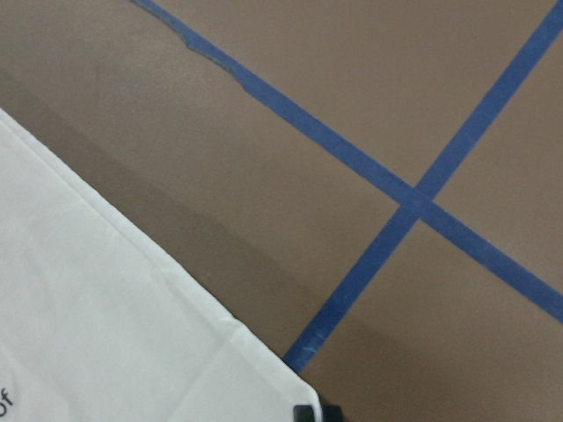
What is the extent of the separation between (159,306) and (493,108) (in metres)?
0.182

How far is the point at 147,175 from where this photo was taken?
0.678 ft

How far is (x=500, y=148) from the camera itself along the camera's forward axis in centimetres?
18.7

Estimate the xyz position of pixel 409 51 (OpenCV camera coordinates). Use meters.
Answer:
(0.062, -0.078, 0.200)

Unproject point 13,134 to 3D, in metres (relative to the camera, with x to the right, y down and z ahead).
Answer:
(-0.146, -0.041, 0.220)

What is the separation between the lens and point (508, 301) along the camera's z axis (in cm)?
17.6

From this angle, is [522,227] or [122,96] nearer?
[522,227]

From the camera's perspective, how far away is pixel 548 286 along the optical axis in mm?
175

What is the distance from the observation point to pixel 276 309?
0.188 m

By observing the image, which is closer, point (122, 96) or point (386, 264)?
point (386, 264)

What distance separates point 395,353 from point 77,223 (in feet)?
0.544

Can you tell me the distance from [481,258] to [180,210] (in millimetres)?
142

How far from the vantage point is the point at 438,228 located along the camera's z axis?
0.606 feet

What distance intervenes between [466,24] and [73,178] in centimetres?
21.3

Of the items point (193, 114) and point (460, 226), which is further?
point (193, 114)

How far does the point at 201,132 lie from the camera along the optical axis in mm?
207

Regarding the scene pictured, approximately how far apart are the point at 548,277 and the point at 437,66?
0.109m

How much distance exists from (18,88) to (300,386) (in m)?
0.216

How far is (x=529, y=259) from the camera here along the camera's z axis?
0.178 metres

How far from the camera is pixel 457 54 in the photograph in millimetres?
197
